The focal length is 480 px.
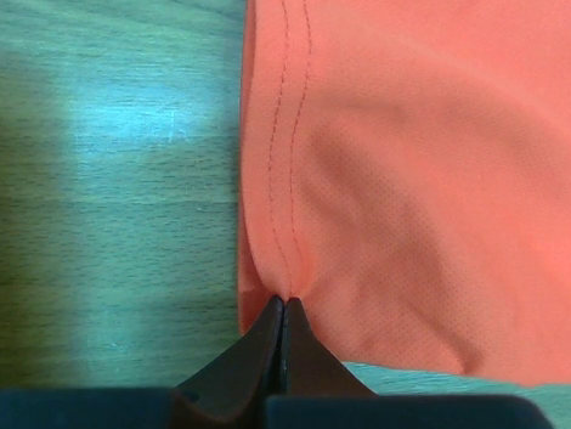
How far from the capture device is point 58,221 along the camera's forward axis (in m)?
0.145

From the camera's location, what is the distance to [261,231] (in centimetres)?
14.8

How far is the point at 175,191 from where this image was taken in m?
0.149

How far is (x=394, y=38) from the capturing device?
0.149 metres

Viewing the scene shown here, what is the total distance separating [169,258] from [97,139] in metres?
0.041

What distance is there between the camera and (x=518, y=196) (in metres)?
0.160

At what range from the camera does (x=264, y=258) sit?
14.8 centimetres

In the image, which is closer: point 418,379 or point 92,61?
point 92,61

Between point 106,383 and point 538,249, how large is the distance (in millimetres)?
153

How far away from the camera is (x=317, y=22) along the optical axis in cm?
14.5

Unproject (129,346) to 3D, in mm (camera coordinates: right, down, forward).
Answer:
(-50, 43, 152)

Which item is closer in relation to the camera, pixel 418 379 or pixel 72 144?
pixel 72 144

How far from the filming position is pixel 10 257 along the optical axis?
0.144m

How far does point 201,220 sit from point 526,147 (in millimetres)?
109

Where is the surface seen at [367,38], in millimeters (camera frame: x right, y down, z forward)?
(25, -53, 147)

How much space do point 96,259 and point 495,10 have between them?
15.0 cm

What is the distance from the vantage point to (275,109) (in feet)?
0.484

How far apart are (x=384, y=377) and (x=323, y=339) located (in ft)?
0.096

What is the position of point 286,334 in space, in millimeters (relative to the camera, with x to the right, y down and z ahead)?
(0, 28, 110)

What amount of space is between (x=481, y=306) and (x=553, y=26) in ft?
0.318
